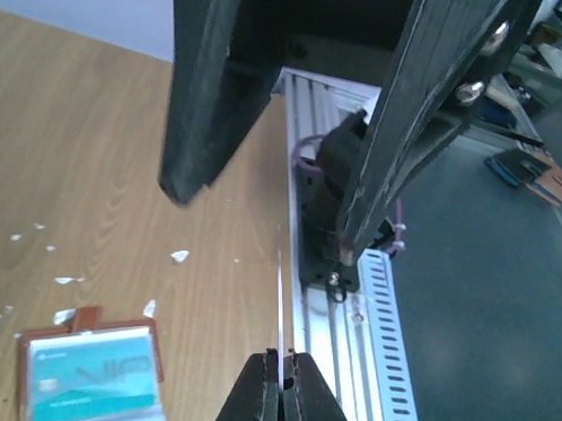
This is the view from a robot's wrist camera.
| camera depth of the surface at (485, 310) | 562 millimeters |
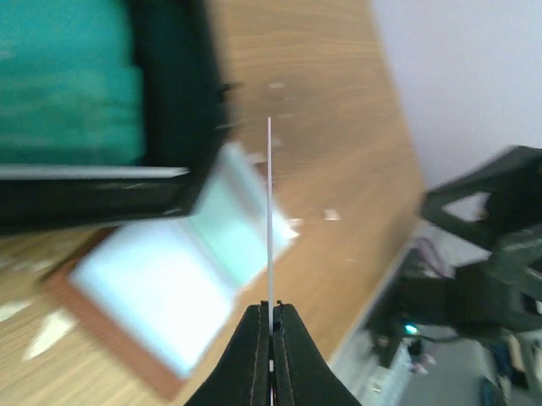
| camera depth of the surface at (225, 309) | 232 millimeters |
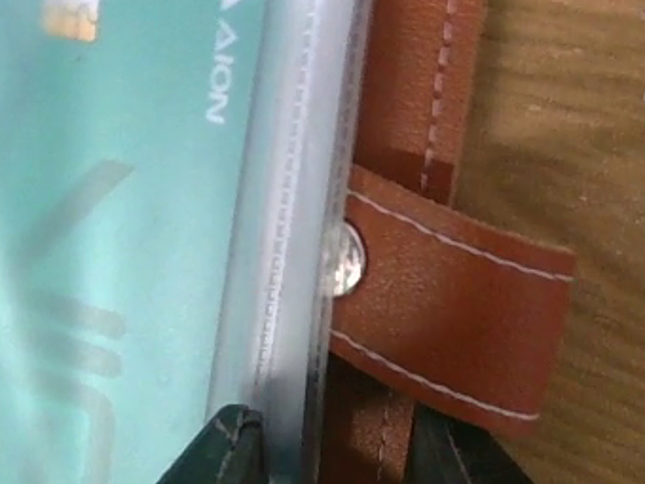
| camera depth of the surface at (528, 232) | 90 millimeters |
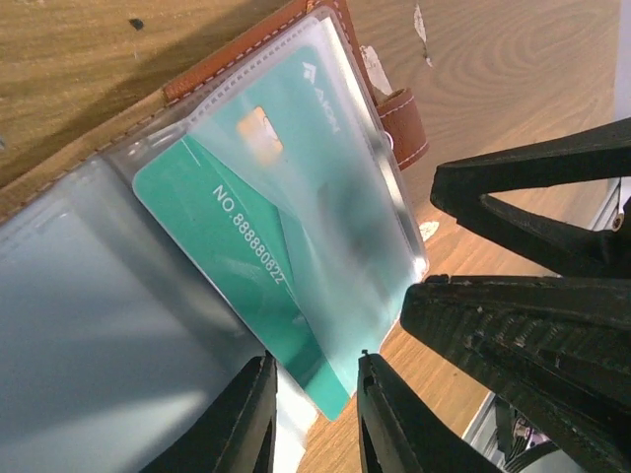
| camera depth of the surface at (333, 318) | 107 millimeters |
